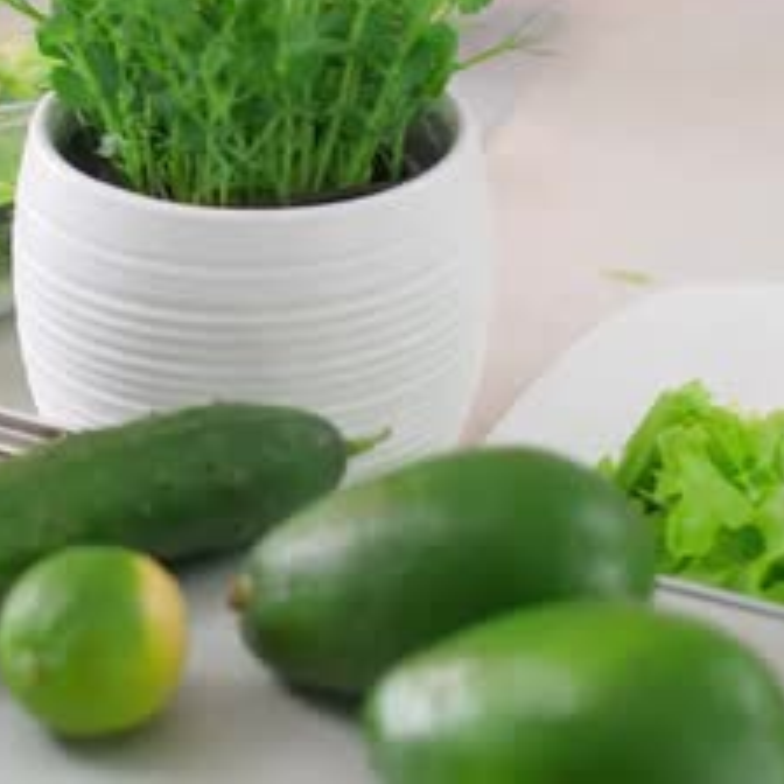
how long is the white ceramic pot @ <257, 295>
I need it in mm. 144mm
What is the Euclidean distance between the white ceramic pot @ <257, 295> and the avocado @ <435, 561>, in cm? 14.2cm
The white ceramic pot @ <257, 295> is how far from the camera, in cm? 118.7cm
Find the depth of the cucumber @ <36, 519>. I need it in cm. 112.9cm
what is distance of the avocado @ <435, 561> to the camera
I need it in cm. 107.3cm
